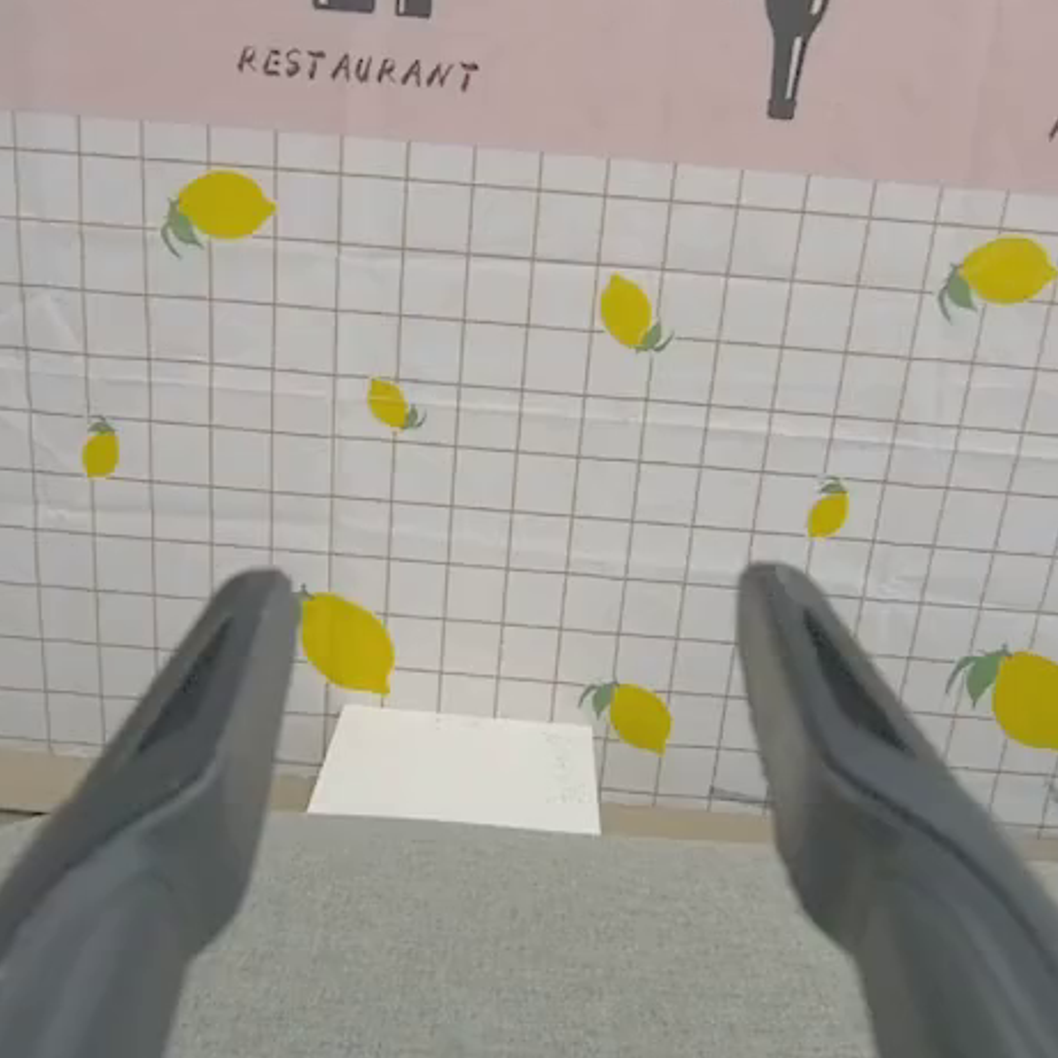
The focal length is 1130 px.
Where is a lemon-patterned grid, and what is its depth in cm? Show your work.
Pixel: (538, 526)
Edge pixels: (392, 704), (442, 146)
Apparent span = √((442 − 392)² + (704 − 146)²) = 560 px
Actual span ≈ 46.9 cm
Distance from the camera = focal length × actual span / apparent span = 1130 × 46.9 / 560 = 94.6 cm
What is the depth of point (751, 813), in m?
1.02
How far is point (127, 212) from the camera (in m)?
0.87
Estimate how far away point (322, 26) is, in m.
0.82
